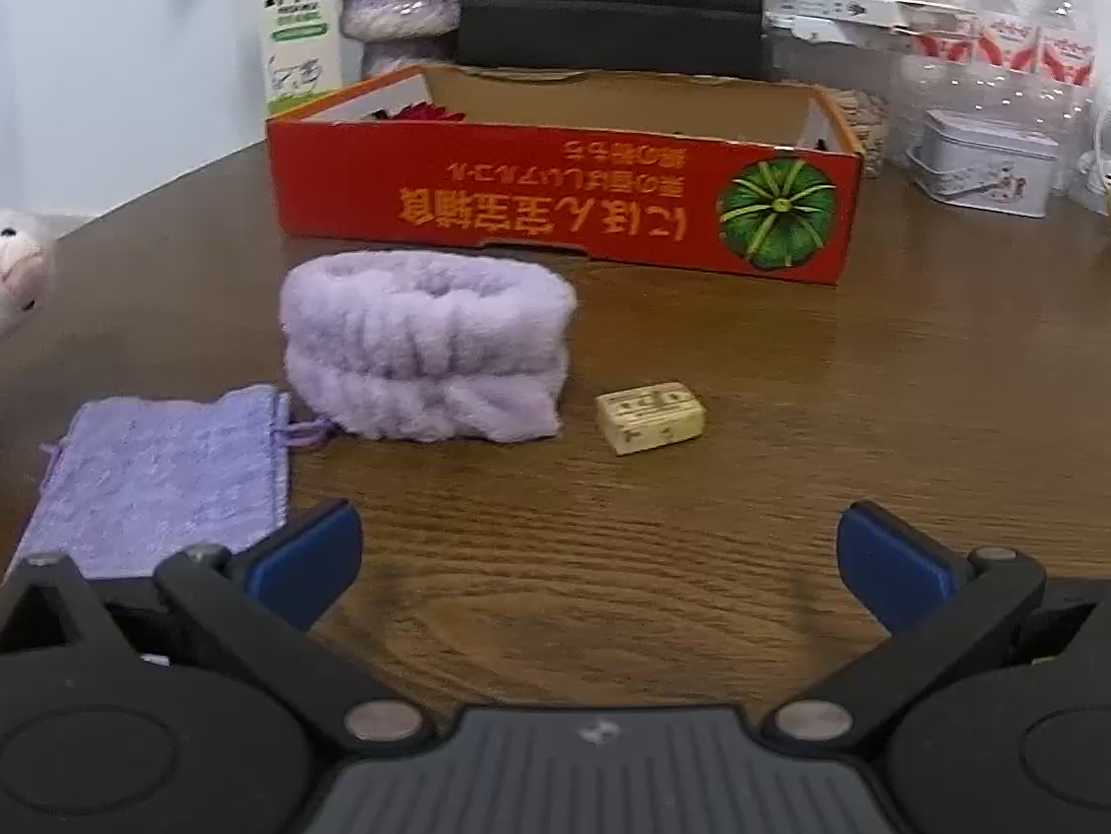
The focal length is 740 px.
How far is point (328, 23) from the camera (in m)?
0.570
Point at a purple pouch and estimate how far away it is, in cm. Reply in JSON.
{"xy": [167, 475], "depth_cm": 20.5}
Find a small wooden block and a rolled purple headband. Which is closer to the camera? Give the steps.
Small wooden block: pixel (649, 416), depth ≈ 23.8 cm
Rolled purple headband: pixel (423, 347), depth ≈ 21.2 cm
Comparison: 21.2 < 23.8
Closer to the camera: rolled purple headband
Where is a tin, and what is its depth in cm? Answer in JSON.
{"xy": [984, 164], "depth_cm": 49.4}
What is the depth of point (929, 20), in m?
0.463
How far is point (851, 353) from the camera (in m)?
0.303
